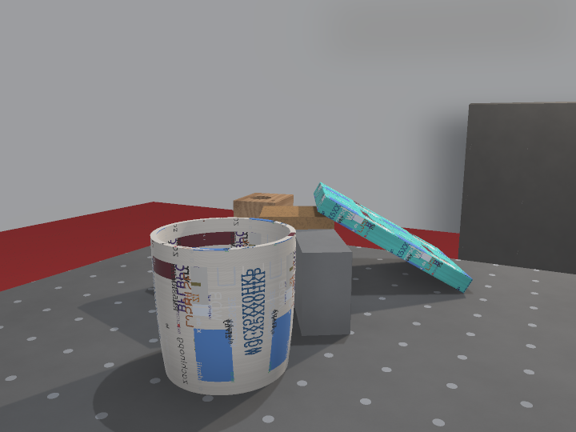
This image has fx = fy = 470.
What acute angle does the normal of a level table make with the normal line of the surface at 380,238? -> About 90°
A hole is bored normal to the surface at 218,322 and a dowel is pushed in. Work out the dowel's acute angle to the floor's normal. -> About 87°
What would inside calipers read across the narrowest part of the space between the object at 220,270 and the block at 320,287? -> About 0.8 in
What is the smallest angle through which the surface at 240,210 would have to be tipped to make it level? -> About 90°
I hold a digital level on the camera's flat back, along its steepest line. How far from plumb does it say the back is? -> About 11°
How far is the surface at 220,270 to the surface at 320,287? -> About 4.8 in
